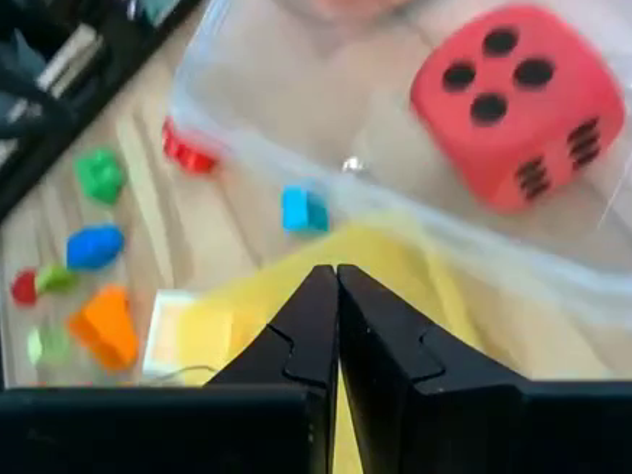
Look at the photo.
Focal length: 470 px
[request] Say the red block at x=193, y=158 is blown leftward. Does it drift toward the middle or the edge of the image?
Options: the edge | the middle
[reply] the edge
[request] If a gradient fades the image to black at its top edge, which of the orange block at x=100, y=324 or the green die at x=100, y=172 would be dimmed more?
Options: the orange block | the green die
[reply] the green die
